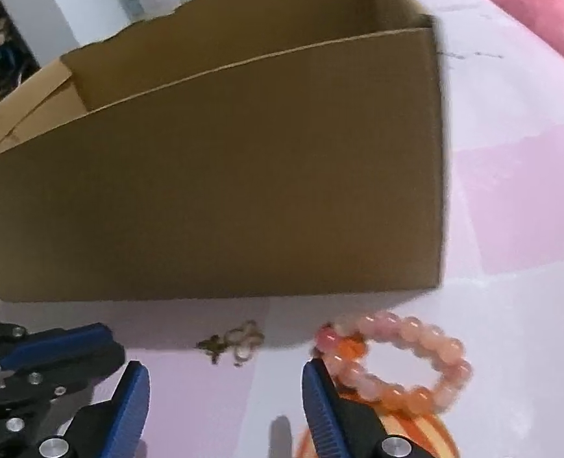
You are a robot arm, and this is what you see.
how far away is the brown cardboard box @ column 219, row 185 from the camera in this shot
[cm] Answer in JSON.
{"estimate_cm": 13.6}
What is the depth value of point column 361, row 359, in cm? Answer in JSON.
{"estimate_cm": 14.9}
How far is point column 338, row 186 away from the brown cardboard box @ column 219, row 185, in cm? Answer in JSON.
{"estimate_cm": 4.0}
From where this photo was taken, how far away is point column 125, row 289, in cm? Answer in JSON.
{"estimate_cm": 19.7}
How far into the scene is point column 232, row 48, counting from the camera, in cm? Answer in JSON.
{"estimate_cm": 30.5}
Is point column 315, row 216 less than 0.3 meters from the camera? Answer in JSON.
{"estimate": true}
